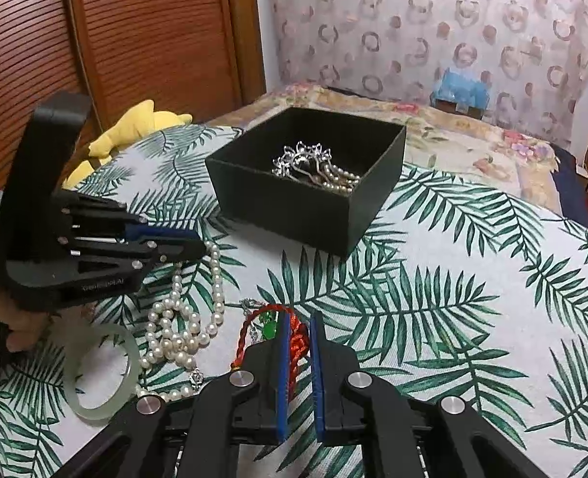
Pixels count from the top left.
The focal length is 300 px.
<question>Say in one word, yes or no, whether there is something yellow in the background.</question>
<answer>Yes</answer>
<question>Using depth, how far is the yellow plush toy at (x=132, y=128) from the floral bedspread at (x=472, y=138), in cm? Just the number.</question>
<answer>118.0</answer>
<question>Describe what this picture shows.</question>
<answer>Black grippers are at work over a leaf-patterned sheet with a dark open box of jewelry, strings of pearly beads, a pale green ring and a red cord item on it.</answer>
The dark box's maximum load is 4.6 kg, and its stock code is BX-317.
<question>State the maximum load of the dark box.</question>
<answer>The dark box's maximum load is 4.6 kg.</answer>
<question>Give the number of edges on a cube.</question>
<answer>Twelve edges</answer>
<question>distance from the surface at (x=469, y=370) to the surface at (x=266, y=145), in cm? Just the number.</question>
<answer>25.9</answer>
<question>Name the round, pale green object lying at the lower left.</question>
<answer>It is a pale green bangle.</answer>
